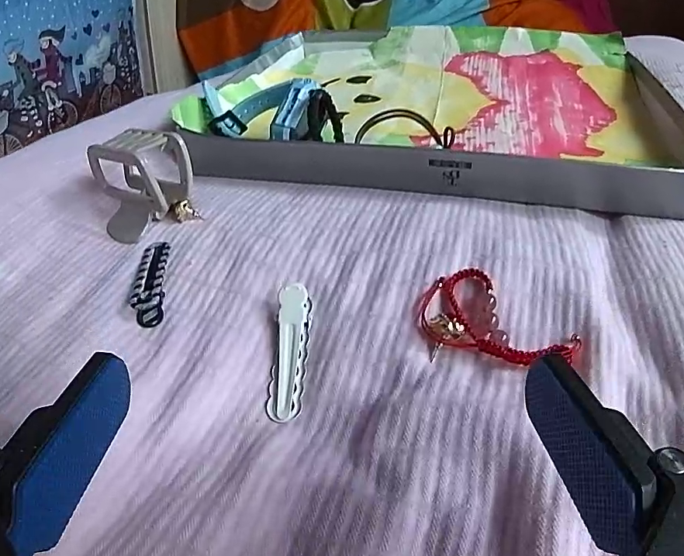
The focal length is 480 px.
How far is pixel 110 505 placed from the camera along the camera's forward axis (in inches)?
4.95

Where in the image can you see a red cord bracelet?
(484, 319)

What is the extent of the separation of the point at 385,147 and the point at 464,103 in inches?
5.92

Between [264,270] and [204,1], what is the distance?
137.8cm

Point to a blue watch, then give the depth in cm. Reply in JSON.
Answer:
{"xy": [294, 107], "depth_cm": 27.5}

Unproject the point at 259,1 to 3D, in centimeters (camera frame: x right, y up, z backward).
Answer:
(-23.2, 78.2, -117.6)

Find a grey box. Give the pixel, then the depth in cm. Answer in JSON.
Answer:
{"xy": [444, 175], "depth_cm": 25.4}

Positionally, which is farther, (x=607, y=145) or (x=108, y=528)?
(x=607, y=145)

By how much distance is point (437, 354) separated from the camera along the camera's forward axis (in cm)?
17.3

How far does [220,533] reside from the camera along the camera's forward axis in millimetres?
125

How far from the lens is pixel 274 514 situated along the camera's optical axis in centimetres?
13.2

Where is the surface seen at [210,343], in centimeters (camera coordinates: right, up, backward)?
(-5.1, -2.7, -18.2)

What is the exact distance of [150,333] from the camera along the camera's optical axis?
0.602ft

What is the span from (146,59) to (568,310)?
1.41m

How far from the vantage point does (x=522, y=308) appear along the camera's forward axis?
0.595 feet

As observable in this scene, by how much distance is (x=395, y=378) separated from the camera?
0.551 ft

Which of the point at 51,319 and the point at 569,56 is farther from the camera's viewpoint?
the point at 569,56

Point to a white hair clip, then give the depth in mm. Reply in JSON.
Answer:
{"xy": [291, 350], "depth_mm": 182}

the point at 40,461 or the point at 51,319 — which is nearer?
the point at 40,461

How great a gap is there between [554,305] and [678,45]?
46.8 centimetres

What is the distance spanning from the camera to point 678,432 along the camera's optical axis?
0.12 metres

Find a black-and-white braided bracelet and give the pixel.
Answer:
(147, 290)
